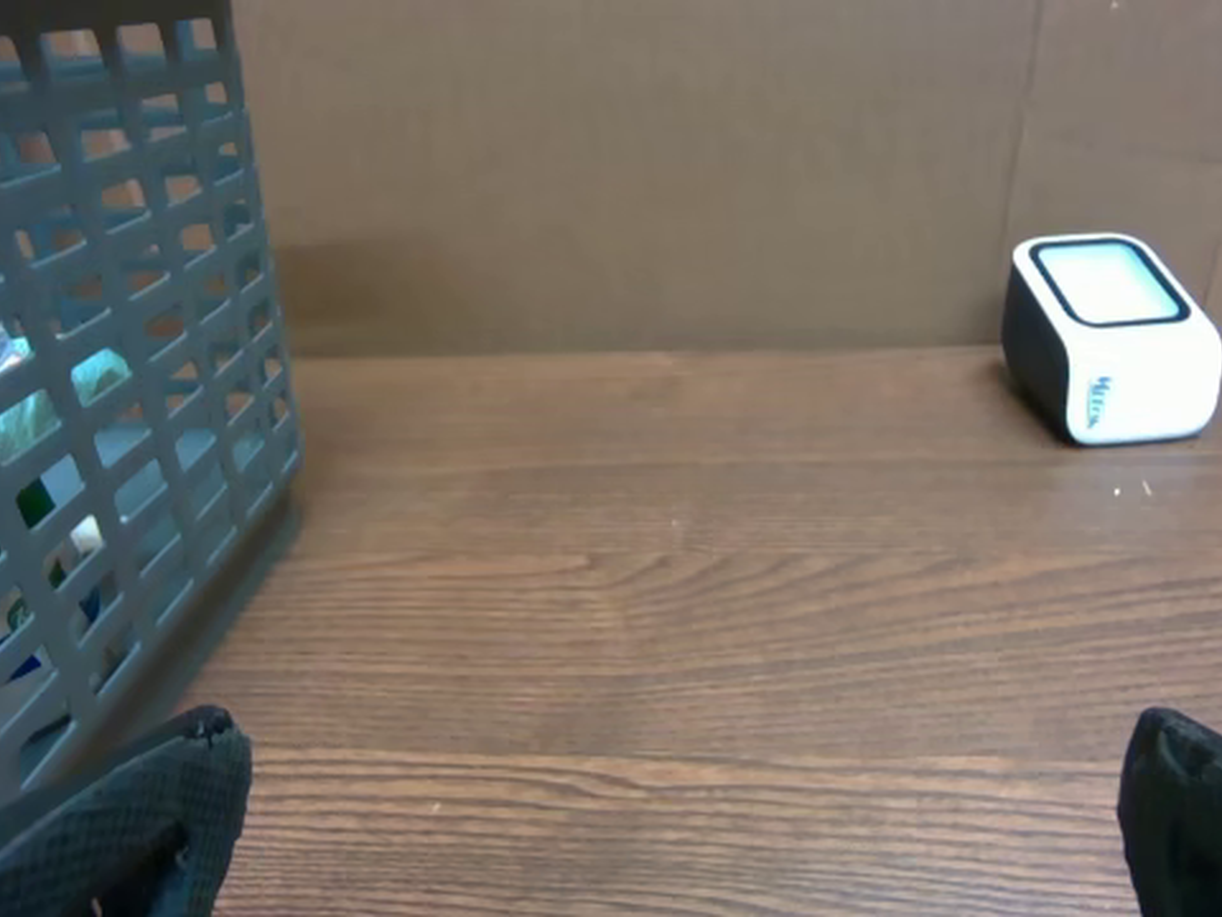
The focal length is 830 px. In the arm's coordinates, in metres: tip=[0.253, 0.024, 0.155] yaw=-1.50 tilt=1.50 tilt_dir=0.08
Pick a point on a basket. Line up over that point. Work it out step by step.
Basket: pixel (80, 424)
Spot straight below the gripper: below the picture
Error right in the picture ≈ -0.190 m
Error up in the picture ≈ 0.164 m
Picture right, in the arm's axes = (cos(yaw), sin(yaw)) = (cos(-1.50), sin(-1.50)) = (0.071, -0.997)
Picture up, in the arm's axes = (-sin(yaw), cos(yaw)) = (0.997, 0.071)
Move = error right × picture right + error up × picture up = -0.190 × (0.071, -0.997) + 0.164 × (0.997, 0.071) = (0.150, 0.201) m
Goal = tip + move = (0.253, 0.024) + (0.150, 0.201) = (0.403, 0.225) m
Length of the move = √(0.150² + 0.201²) = 0.251 m
Lined up before moving (within 0.02 m)? 0.251 ≥ 0.02, so no
